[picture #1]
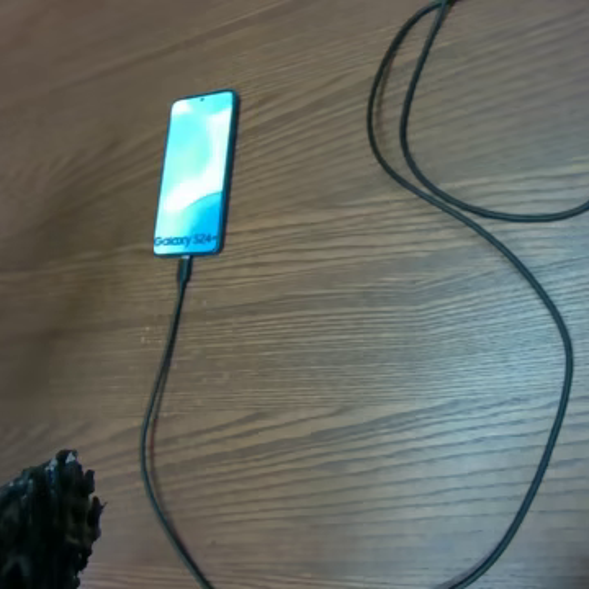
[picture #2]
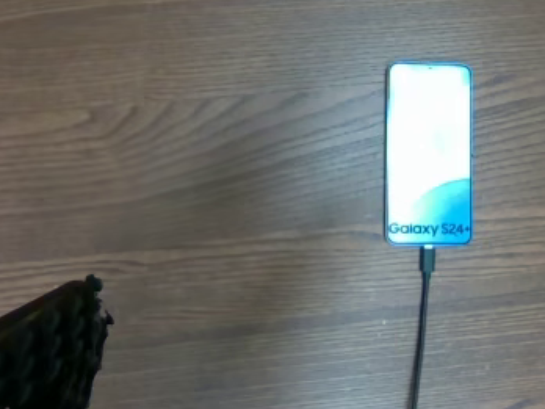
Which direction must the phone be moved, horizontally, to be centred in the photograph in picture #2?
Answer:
Left.
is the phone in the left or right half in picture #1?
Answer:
Left.
